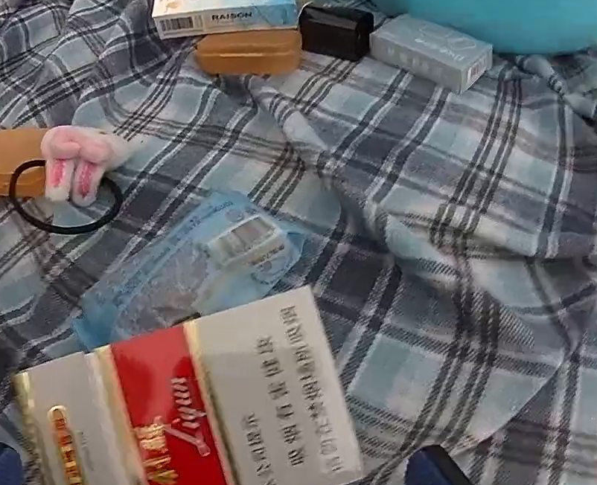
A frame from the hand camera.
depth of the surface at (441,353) 14.8 centimeters.
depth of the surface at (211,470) 10.5 centimeters.
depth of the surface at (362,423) 13.7 centimeters.
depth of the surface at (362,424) 13.7 centimeters.
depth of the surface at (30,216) 20.5 centimeters.
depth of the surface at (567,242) 16.0 centimeters.
